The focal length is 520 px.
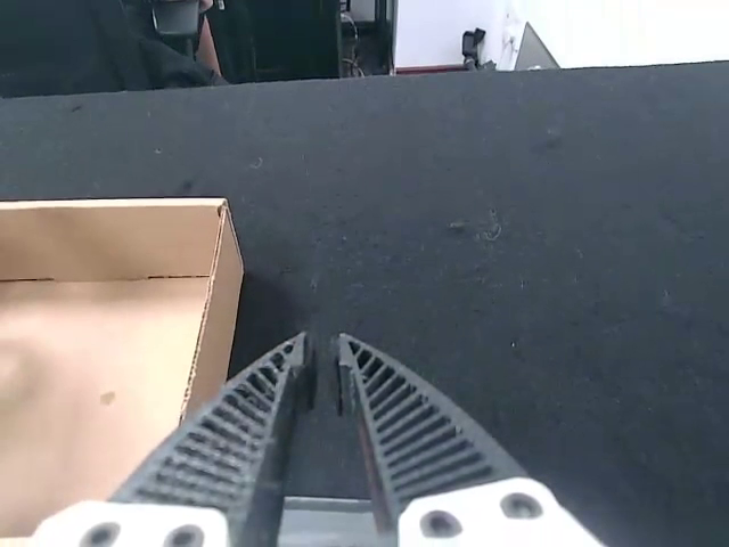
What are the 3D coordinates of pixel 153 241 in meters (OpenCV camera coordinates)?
(-0.095, -0.013, 0.243)

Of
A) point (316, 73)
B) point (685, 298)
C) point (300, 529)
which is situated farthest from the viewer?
point (316, 73)

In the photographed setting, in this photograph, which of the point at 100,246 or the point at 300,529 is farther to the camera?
the point at 100,246

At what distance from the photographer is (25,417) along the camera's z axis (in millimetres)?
215

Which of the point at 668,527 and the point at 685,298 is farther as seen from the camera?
the point at 685,298

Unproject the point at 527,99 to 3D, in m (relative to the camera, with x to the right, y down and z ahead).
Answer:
(0.112, -0.111, 0.339)

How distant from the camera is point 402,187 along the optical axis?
0.292 meters

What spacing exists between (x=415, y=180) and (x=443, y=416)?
0.212m

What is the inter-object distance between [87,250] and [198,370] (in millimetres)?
115

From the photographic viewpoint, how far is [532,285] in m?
0.248

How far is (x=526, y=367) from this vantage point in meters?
0.221

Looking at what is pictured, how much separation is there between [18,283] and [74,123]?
0.431 feet

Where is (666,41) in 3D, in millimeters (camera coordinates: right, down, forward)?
(332, -243, 554)

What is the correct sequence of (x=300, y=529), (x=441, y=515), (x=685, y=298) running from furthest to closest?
(x=685, y=298)
(x=300, y=529)
(x=441, y=515)

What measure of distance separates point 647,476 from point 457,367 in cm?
7.9

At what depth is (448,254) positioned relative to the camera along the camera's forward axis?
0.261 m

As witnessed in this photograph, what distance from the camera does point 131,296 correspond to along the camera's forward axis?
0.252m

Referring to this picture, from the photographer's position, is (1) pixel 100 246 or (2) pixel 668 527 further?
(1) pixel 100 246

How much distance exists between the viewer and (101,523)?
0.247ft

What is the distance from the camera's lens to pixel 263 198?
0.954ft

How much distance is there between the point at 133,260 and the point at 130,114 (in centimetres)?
14.1

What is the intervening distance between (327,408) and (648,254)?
17.5cm

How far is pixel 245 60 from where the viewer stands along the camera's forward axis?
2.948ft
